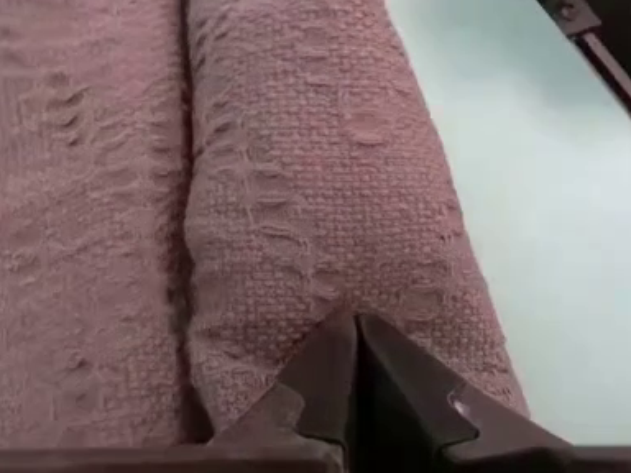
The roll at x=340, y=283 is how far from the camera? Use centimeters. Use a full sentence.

The roll at x=340, y=283 has a depth from the camera of 10.8 centimetres.

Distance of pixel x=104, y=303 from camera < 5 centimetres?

no

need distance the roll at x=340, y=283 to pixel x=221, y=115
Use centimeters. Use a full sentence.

The segment joining the roll at x=340, y=283 and pixel x=221, y=115 has a length of 4.9 centimetres.

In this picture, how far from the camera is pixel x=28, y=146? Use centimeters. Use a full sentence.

Pixel x=28, y=146 has a depth from the camera of 12.7 centimetres.

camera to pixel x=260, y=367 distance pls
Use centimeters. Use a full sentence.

In this image, the depth of pixel x=260, y=367 is roughly 10.6 centimetres.

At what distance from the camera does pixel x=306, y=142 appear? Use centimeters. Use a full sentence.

Pixel x=306, y=142 has a depth from the camera of 11.7 centimetres.

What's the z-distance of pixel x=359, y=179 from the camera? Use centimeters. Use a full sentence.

Pixel x=359, y=179 lies at roughly 11.3 centimetres from the camera.

